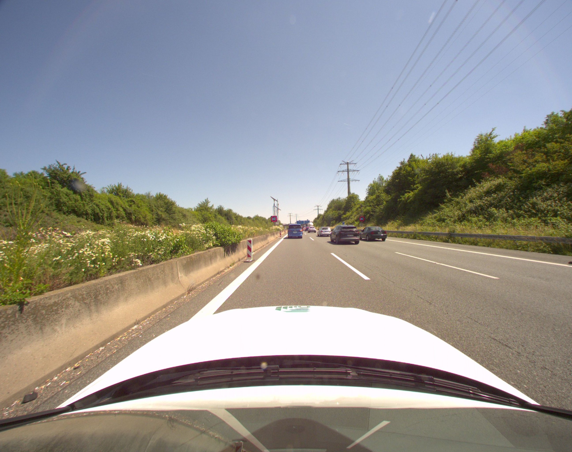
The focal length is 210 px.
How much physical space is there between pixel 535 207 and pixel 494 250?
24.7ft

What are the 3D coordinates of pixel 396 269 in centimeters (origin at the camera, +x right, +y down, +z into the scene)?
(356, 149, 716)

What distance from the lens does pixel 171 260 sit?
15.7 ft

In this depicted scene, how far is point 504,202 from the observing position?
59.1ft

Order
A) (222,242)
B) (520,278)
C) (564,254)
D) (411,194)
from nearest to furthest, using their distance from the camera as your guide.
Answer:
(520,278) < (222,242) < (564,254) < (411,194)

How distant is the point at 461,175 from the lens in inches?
1077

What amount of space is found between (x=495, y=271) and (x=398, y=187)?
122 feet

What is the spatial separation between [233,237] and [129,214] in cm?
3764

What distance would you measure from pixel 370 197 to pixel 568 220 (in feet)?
145

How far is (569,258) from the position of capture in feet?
28.5

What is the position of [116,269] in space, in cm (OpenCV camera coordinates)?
(-306, 77, 378)

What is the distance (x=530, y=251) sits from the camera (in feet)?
35.8

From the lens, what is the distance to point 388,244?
16.1m

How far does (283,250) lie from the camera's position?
45.1 feet

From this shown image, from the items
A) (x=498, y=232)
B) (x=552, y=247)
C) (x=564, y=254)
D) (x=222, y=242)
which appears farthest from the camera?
(x=498, y=232)

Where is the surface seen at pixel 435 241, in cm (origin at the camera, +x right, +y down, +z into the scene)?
(1205, 140, 1778)

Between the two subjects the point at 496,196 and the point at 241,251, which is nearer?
the point at 241,251

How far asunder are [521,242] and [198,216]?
2525 inches

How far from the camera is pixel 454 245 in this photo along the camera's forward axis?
1468 centimetres

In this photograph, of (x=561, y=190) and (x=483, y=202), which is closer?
(x=561, y=190)

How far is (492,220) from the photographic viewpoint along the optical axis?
17.5 metres

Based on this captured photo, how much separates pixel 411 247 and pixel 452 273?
8051 millimetres

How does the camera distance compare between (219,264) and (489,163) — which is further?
(489,163)
